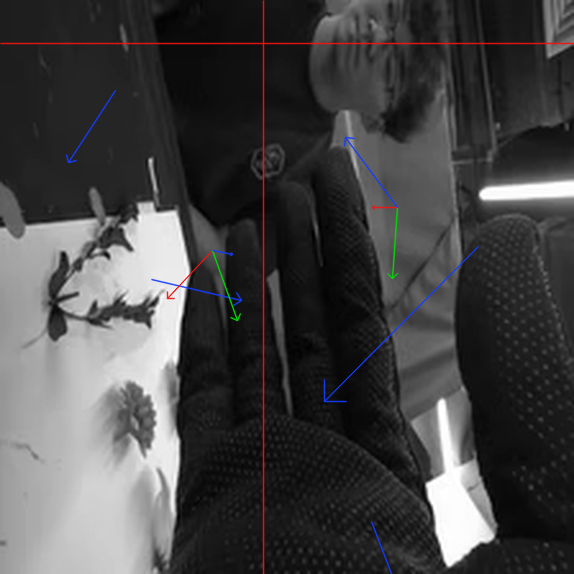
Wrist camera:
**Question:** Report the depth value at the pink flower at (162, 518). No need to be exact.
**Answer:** In camera coordinates, the pink flower at (162, 518) has a depth of 251 millimetres.

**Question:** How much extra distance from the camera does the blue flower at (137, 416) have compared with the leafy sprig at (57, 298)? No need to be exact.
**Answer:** Along the optical axis, the blue flower at (137, 416) is offset behind the leafy sprig at (57, 298) by 35 millimetres.

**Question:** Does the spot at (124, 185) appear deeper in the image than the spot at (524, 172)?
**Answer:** no

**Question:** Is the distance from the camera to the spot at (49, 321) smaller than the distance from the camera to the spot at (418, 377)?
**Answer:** yes

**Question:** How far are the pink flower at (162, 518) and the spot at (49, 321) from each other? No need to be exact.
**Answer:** The pink flower at (162, 518) and the spot at (49, 321) are 130 millimetres apart.

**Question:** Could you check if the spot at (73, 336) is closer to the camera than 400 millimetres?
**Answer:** yes

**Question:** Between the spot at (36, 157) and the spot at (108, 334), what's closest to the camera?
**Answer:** Comparing the spot at (36, 157) with the spot at (108, 334), the nearer to the camera is the spot at (36, 157).

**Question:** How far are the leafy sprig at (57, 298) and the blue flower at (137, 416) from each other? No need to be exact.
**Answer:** The distance from the leafy sprig at (57, 298) to the blue flower at (137, 416) is 72 millimetres.

